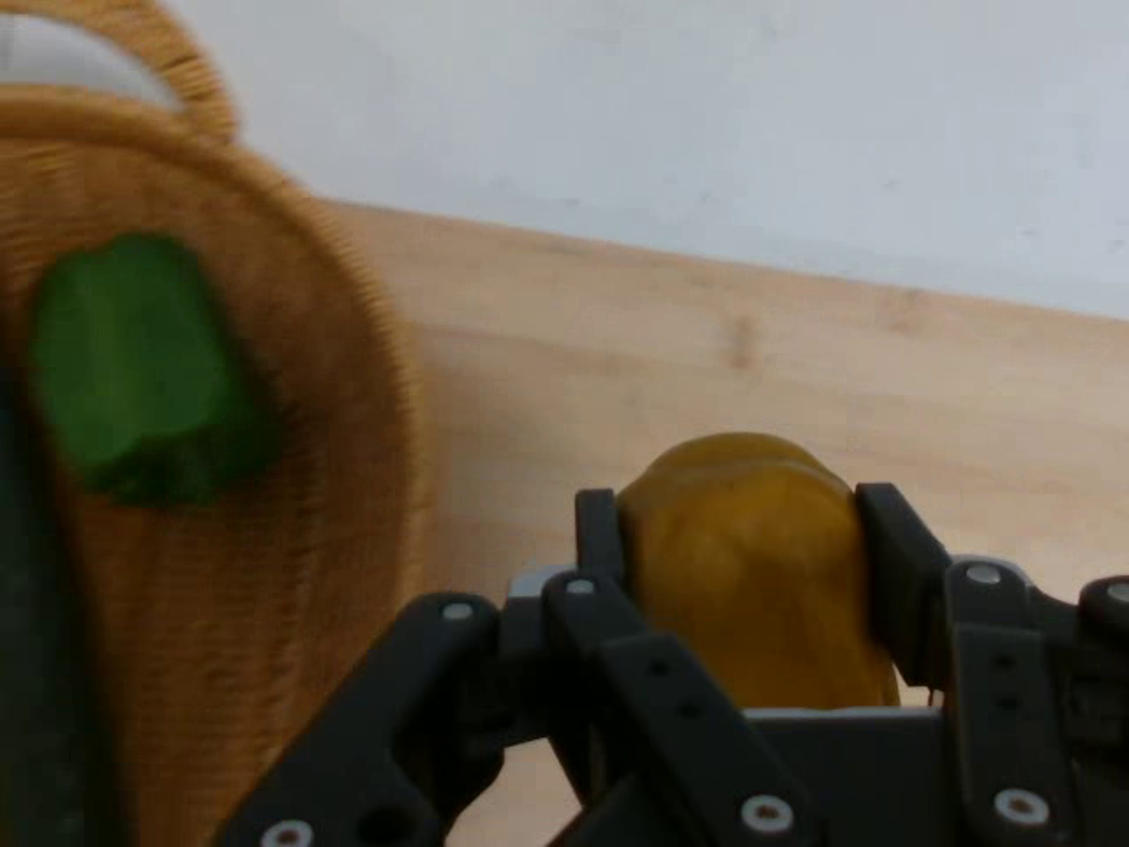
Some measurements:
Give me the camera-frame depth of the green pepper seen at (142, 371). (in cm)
~33.8 centimeters

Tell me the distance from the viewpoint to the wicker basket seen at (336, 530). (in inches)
~14.8 inches

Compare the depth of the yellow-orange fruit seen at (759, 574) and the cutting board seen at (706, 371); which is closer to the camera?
The yellow-orange fruit

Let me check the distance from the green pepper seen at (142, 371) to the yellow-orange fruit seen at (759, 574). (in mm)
~238 millimeters

